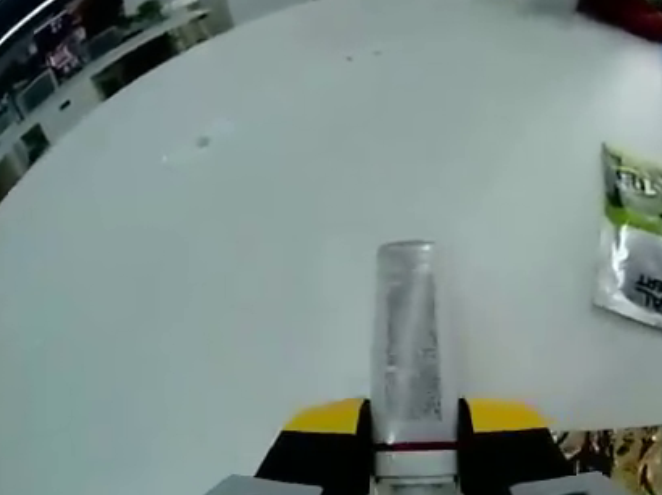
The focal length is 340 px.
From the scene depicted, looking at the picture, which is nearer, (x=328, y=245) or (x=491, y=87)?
(x=328, y=245)

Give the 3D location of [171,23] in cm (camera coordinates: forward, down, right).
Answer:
(169.5, -141.2, -111.7)

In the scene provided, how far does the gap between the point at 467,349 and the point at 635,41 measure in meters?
0.766

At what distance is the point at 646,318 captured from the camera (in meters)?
0.113

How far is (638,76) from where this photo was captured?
27.7 cm

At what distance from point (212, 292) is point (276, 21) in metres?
0.707

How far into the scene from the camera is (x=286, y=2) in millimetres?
2115

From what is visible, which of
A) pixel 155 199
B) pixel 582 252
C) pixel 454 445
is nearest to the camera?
pixel 454 445

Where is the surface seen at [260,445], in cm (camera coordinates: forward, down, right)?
(12.9, 8.4, -3.4)

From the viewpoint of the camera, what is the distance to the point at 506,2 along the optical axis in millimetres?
569

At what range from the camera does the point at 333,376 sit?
0.469 ft

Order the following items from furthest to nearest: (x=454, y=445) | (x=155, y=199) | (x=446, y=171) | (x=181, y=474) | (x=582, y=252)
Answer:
(x=155, y=199) > (x=446, y=171) > (x=582, y=252) > (x=181, y=474) > (x=454, y=445)

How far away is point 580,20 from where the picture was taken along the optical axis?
18.55 inches

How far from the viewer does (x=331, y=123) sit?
0.902 ft

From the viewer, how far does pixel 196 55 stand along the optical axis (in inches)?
23.86

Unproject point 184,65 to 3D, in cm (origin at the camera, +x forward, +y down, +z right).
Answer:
(57.3, -35.6, -31.1)

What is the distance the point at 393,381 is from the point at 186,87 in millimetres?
517

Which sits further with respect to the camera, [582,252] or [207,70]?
[207,70]

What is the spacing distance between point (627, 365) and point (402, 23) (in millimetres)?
559

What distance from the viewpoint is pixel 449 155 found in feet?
0.717

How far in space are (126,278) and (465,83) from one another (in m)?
0.336

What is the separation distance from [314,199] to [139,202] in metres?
0.172

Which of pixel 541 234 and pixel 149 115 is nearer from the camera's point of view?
pixel 541 234
